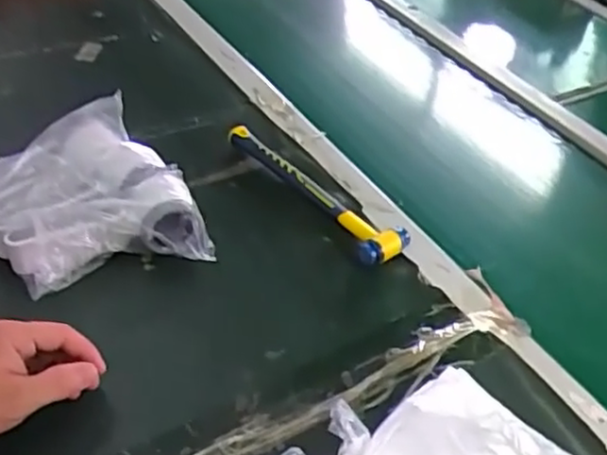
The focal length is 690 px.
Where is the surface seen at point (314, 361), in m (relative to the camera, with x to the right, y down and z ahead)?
(0.010, 0.112, 0.579)

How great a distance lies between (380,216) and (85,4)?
23.40 inches

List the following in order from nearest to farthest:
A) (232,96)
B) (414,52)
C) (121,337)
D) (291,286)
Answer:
1. (121,337)
2. (291,286)
3. (232,96)
4. (414,52)

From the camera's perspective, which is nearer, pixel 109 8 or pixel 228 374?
pixel 228 374

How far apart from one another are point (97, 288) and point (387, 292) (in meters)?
0.26

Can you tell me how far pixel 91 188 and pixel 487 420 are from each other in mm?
407

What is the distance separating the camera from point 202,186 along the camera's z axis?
0.74m

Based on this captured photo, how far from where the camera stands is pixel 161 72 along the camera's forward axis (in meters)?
0.91

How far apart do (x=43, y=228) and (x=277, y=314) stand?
213 mm

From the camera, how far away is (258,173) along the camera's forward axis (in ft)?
2.48

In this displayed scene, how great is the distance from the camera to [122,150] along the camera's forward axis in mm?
678

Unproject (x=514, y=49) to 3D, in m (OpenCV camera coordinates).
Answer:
(0.499, -0.420, 1.616)

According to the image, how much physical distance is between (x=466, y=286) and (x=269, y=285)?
18.7cm

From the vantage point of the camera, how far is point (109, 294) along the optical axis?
61.9 centimetres

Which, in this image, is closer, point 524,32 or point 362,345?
point 362,345

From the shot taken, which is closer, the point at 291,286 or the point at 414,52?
the point at 291,286

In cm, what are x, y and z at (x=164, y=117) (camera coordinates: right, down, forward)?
(-16.9, -13.4, 84.5)

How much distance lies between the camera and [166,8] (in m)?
1.04

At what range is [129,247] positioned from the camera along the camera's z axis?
2.081ft

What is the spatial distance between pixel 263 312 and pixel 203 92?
14.87 inches

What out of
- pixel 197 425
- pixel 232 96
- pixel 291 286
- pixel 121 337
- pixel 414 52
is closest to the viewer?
pixel 197 425

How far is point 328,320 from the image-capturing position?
24.05 inches

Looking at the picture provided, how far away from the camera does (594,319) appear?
0.93 m
